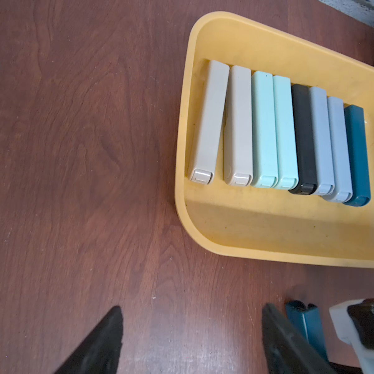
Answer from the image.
What's the distance from the claw tips to the box located at [356, 155]?
(a) 0.311 m (b) 0.634 m (c) 0.153 m (d) 1.293 m
(a) 0.311 m

